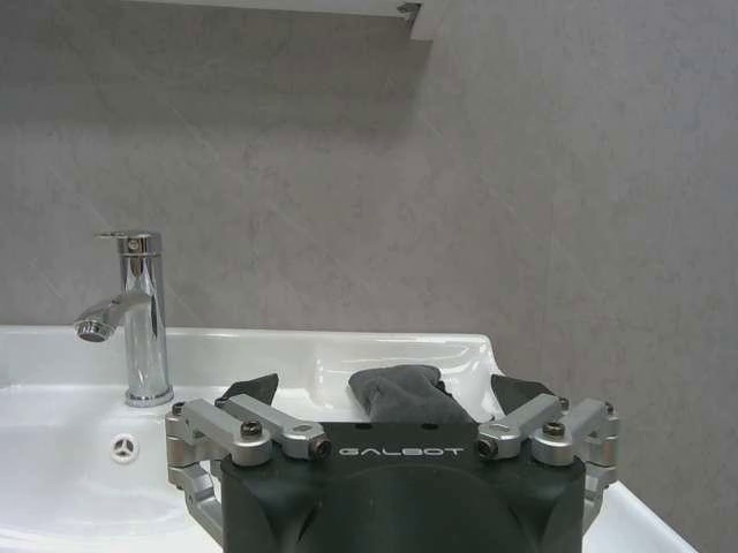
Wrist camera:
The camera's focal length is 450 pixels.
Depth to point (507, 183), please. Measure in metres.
0.566 metres
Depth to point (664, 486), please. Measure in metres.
0.622 metres
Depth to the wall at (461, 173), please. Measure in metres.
0.562 metres
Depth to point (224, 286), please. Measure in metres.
0.562 metres
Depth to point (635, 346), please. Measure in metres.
0.599 metres
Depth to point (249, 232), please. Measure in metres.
0.556 metres
